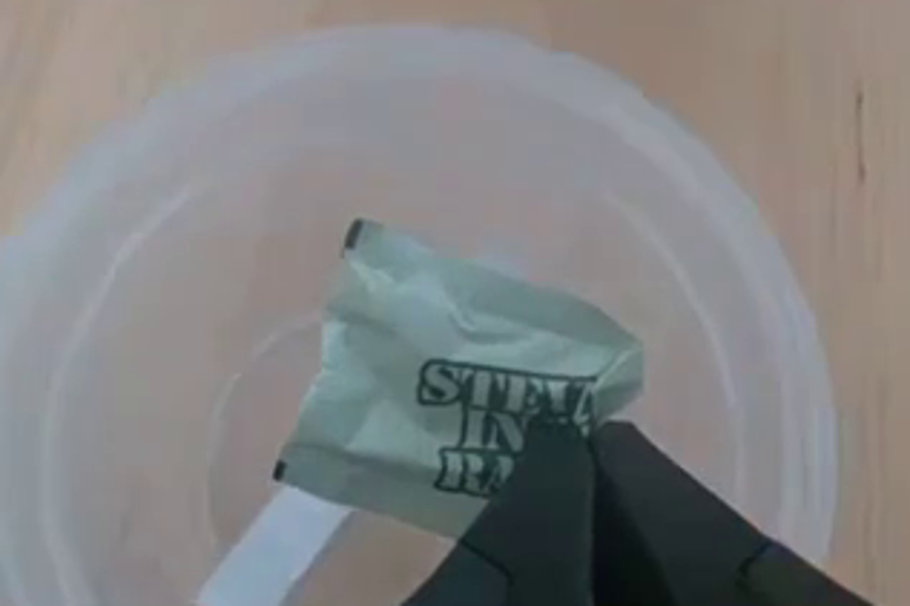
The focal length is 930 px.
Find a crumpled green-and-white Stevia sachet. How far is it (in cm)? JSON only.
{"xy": [440, 409], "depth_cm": 11.1}
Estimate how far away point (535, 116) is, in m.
0.13
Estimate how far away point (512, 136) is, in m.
0.13
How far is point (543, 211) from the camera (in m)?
0.14
